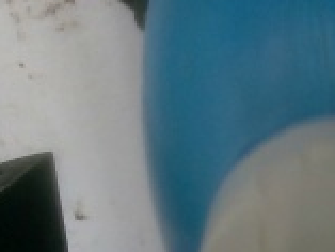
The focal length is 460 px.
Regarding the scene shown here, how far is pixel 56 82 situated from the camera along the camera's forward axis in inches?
11.20

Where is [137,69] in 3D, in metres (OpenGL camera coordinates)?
(-0.016, 0.032, -0.271)

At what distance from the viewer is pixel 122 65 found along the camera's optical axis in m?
0.272

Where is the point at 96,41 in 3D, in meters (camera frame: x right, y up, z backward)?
(-0.038, 0.047, -0.272)

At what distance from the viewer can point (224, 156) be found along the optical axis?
0.086 metres

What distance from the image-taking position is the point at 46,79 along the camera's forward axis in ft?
0.938

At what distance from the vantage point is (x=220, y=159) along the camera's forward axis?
0.087 metres

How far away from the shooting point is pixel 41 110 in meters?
0.292

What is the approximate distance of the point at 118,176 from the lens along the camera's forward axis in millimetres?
292

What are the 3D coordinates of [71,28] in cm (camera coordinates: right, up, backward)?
(-5.2, 5.4, -27.4)

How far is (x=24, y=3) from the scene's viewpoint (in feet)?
0.906

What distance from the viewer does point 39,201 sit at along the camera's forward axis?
0.303 feet

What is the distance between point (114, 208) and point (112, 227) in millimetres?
14
